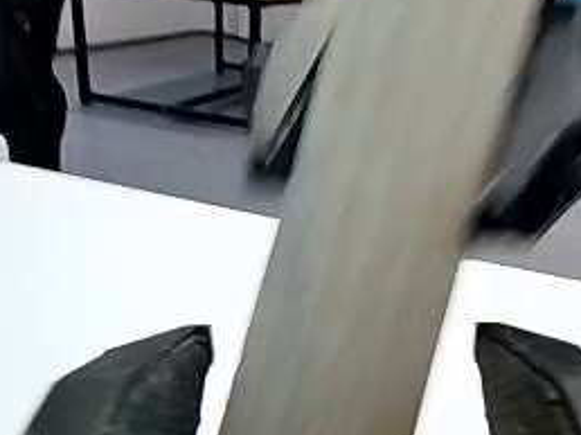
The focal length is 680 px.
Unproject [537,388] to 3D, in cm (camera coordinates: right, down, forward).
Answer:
(2.7, 1.9, 7.2)

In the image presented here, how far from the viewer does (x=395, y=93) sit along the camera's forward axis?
0.103m

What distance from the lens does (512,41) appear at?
105 mm

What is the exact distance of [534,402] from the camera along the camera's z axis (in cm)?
7.2

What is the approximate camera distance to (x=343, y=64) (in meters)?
0.105

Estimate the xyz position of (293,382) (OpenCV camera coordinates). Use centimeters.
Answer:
(0.1, 2.4, 9.9)

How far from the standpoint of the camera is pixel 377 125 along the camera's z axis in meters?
0.102

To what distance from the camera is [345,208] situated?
0.329ft

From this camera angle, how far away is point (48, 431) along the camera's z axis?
67mm

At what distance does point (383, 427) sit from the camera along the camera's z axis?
0.097m

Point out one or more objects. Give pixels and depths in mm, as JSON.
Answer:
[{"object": "leg", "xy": [415, 163], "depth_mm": 101}]
